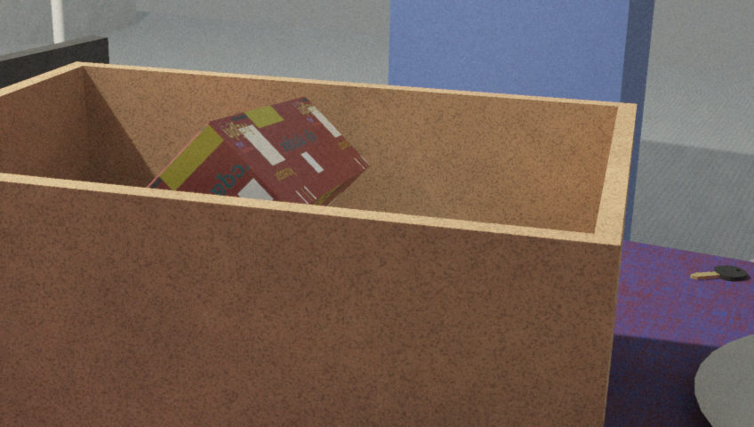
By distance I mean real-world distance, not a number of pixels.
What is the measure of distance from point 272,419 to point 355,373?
4.8 centimetres

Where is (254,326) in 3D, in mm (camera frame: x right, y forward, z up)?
(-54, 483, -50)

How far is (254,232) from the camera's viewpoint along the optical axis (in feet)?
1.537

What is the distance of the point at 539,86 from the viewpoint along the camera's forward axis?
2.218 meters

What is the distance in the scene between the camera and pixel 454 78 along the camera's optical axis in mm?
2294

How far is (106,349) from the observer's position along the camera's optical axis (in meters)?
0.506

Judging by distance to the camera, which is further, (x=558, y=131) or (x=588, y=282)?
(x=558, y=131)

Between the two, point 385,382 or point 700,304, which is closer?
point 385,382

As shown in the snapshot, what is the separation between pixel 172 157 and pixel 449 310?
0.346 m

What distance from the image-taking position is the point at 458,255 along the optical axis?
0.449 metres

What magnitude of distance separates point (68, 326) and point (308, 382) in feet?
0.387

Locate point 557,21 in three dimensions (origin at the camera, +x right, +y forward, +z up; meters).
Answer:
(0.360, 2.163, 0.381)

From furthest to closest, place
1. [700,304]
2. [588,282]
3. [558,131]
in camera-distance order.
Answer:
1. [700,304]
2. [558,131]
3. [588,282]

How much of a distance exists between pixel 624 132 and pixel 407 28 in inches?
68.57

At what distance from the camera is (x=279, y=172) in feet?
1.777

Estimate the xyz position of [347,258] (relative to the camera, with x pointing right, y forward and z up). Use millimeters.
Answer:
(-13, 462, -19)

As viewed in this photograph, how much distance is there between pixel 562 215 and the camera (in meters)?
0.692

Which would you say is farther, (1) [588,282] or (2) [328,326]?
(2) [328,326]

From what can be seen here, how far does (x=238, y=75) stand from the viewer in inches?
28.51

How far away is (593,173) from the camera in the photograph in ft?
2.226

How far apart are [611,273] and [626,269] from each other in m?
0.448

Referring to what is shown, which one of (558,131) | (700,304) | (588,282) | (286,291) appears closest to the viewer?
(588,282)

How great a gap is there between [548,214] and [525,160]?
0.038m
